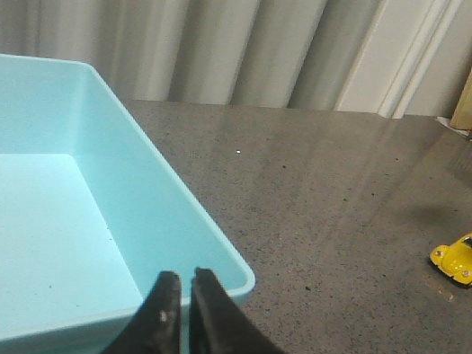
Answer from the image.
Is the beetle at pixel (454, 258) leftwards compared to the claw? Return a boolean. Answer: false
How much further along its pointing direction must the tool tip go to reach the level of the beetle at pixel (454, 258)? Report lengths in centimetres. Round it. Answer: 31
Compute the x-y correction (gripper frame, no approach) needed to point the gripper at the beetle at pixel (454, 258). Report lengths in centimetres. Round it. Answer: 28 right and 15 down
